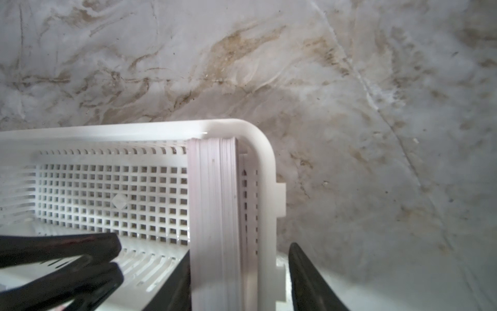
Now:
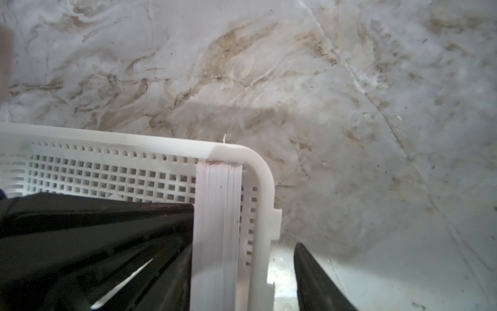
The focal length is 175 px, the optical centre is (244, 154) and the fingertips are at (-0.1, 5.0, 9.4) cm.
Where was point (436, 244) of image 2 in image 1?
[447, 287]
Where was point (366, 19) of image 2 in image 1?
[387, 26]
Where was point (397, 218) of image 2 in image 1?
[403, 253]
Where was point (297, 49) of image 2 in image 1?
[305, 55]
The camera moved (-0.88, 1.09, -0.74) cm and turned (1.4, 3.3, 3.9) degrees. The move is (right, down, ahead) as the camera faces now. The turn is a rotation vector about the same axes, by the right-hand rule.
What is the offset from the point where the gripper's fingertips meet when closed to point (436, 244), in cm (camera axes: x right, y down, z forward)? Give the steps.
Match in image 1: (447, 287)
Lens distortion: small
Without the rotation = (447, 287) rotated by (-1.4, -3.3, -3.9) degrees = (436, 272)
Disparity in y = 272 - 244 = 28 px
Pixels from centre = 272 - 154 = 118 px
Depth = (focal length · move down - pixels from centre · move ahead) / disparity = (175 · 1.09 - 118 · (-0.74)) / 28 = (190.75 - (-87.32)) / 28 = 278.07 / 28 = 9.9 cm
Right of the camera ≈ 11.0 cm
Down from the camera ≈ 4.8 cm
From the fingertips = (right, down, depth) - fingertips = (11.0, 4.8, 9.9) - (-0.1, 5.0, 9.4) = (11.1, -0.2, 0.5) cm
If I closed now, would that point be between the fingertips? no
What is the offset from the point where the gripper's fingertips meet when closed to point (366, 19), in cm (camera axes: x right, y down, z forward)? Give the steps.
Match in image 1: (387, 26)
Lens distortion: small, but non-square pixels can throw off triangulation
Depth by eye ≈ 11.8 cm
Right of the camera ≈ 8.3 cm
Down from the camera ≈ -8.5 cm
From the fingertips = (right, down, depth) - fingertips = (8.3, -8.5, 11.8) - (-0.1, 5.0, 9.4) = (8.4, -13.5, 2.4) cm
If I closed now, would that point be between the fingertips? no
